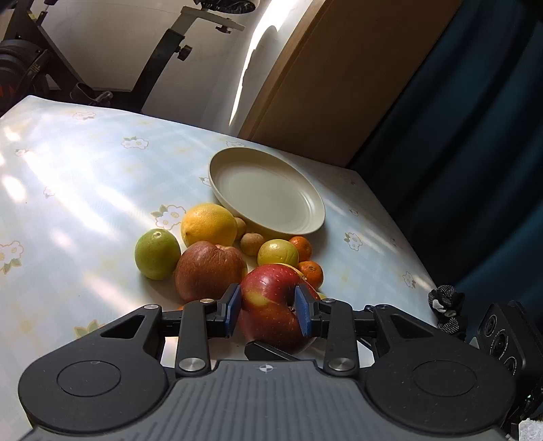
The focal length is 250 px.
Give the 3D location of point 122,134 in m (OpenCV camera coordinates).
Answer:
(-0.233, -0.154, 0.339)

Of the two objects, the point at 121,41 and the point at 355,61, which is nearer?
the point at 355,61

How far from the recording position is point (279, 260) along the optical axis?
0.257 metres

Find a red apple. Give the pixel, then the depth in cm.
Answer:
(271, 299), 14.1 cm

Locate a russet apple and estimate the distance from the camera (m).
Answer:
[210,271], 0.188 m

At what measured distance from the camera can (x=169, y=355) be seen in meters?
0.172

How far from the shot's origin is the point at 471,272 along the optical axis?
451 mm

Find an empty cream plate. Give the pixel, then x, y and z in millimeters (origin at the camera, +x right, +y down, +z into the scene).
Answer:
[265,193], at (-4, -55, 388)

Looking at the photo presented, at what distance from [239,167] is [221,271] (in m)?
0.249

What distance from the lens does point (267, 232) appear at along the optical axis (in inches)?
12.26

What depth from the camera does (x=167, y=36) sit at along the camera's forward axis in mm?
530

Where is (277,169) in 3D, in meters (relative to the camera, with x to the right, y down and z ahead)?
(0.018, -0.107, 0.443)

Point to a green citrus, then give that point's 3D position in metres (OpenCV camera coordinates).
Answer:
[157, 254], at (-0.091, 0.021, 0.196)

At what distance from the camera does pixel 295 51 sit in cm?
41.3

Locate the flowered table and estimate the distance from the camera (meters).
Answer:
[85, 176], 0.250 meters

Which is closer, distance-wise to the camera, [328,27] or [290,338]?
[290,338]

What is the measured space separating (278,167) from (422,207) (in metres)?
0.412

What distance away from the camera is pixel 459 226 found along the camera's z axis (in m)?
0.487

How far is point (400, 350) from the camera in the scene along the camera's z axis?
61 millimetres

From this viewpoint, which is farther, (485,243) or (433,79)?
(433,79)

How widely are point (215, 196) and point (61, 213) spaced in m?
0.202

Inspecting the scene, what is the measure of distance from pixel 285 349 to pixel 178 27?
0.805 metres

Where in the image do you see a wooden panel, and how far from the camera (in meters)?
(339, 84), 0.488 meters
